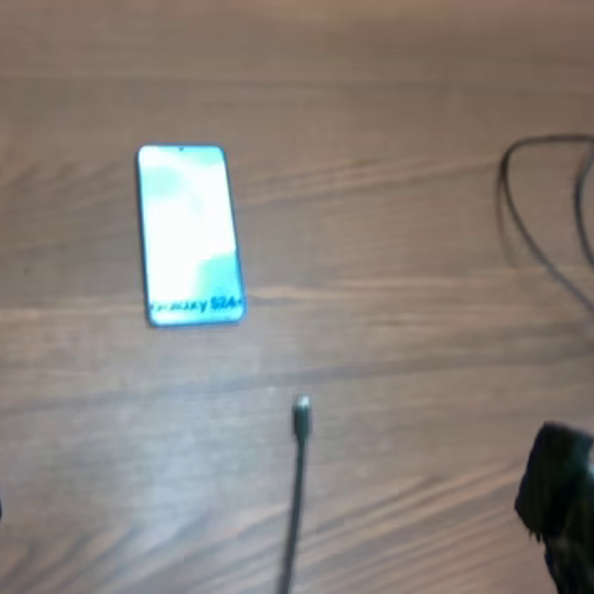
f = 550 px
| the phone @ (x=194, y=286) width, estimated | 0.074 metres |
